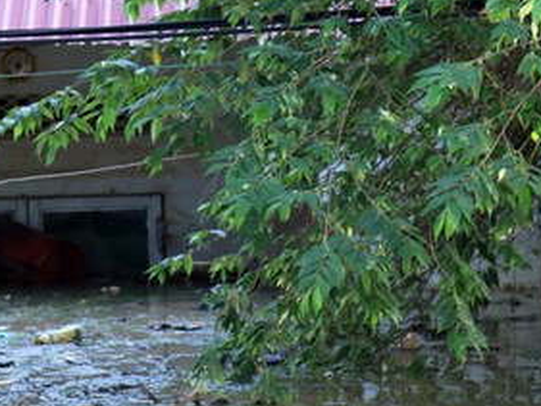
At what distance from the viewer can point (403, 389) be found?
15053mm

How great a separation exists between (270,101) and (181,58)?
89.8 inches

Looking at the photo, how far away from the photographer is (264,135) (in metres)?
11.9

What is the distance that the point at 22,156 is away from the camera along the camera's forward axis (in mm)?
26207

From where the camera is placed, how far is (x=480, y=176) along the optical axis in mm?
10677

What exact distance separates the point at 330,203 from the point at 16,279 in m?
14.5

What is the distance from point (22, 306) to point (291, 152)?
38.2 ft

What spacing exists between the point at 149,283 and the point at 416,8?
13.6 m

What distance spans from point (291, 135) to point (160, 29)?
2.56m

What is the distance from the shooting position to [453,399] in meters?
14.4

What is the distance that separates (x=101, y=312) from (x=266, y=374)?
29.5ft

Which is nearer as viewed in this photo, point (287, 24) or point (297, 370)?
point (287, 24)

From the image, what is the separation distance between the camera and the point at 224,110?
42.2ft

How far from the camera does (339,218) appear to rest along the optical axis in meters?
11.8

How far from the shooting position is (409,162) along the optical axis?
11842 mm

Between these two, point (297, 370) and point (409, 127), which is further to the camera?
point (297, 370)

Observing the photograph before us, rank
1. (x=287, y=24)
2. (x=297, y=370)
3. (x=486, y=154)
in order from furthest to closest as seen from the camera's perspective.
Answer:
(x=297, y=370) → (x=287, y=24) → (x=486, y=154)

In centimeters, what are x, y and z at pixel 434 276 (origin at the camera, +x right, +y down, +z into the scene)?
(86, 38, 1617)

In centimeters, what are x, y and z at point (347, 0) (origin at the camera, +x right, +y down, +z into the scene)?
(32, -85, 1298)

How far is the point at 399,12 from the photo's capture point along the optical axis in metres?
11.3

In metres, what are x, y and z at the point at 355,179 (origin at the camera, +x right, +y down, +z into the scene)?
(0.33, -0.09, 11.83)

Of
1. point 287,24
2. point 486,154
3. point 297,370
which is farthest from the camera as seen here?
point 297,370

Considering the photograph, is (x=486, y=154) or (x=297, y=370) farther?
(x=297, y=370)
